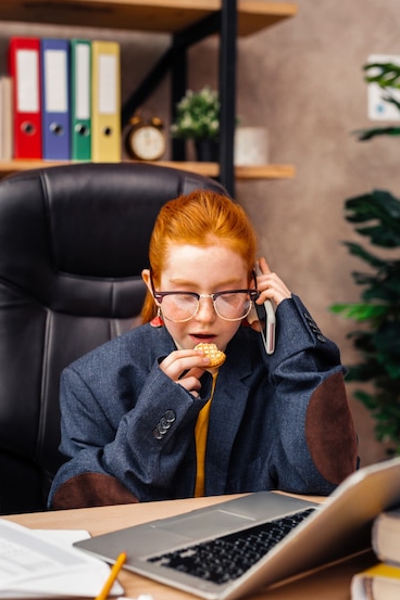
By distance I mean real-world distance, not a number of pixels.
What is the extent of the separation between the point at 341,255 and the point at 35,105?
1261 millimetres

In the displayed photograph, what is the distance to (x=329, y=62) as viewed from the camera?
123 inches

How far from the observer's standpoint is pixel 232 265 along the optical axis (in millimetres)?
1278

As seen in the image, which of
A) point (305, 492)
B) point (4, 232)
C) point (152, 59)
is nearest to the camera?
point (305, 492)

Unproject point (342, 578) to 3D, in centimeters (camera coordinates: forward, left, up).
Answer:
(82, -13, -26)

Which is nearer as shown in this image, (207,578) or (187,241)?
(207,578)

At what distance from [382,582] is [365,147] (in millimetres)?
2599

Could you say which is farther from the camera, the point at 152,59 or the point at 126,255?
the point at 152,59

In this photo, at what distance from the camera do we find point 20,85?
245 centimetres

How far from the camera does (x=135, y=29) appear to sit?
282 centimetres

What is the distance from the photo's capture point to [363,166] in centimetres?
320

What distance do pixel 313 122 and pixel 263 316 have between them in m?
1.89

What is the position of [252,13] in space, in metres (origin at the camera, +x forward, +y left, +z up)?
(2.60, -0.15, 0.84)

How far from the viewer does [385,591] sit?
75cm

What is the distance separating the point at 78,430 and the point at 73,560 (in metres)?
0.53

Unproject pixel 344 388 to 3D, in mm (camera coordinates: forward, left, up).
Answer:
(1299, -209, -130)

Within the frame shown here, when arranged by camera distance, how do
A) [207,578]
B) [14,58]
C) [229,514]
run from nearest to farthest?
[207,578]
[229,514]
[14,58]

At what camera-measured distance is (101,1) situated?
2.46m

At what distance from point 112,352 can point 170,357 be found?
189 mm

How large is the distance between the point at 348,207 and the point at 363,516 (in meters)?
2.20

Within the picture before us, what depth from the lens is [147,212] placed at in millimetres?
1701

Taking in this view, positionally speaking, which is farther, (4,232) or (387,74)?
(387,74)

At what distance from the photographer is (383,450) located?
326cm
